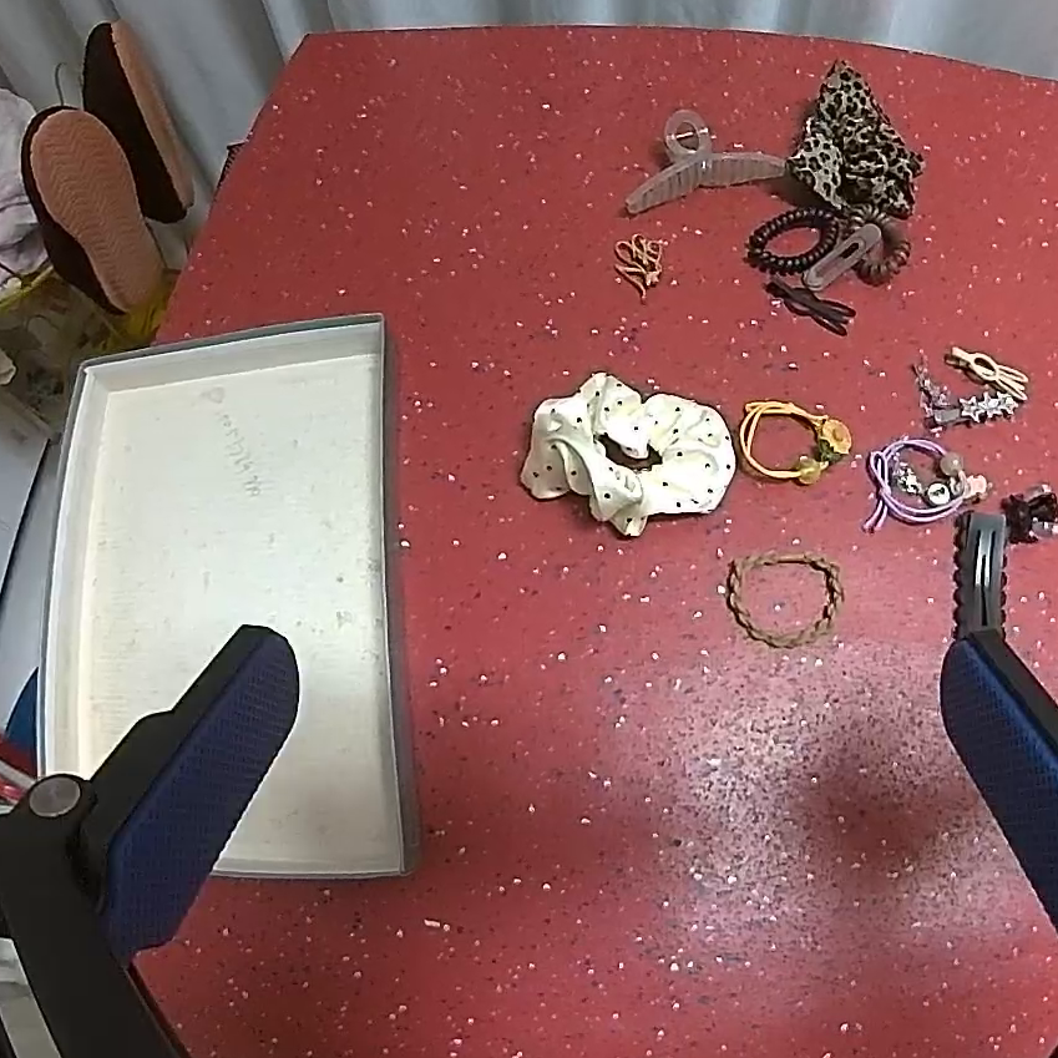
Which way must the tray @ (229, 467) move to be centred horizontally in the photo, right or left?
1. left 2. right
2. right
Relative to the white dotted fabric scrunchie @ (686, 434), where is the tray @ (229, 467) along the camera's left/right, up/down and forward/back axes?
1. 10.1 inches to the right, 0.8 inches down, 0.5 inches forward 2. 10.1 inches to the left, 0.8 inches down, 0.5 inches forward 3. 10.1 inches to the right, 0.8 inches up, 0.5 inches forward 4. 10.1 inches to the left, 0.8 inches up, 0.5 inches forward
2. 10.1 inches to the left, 0.8 inches down, 0.5 inches forward
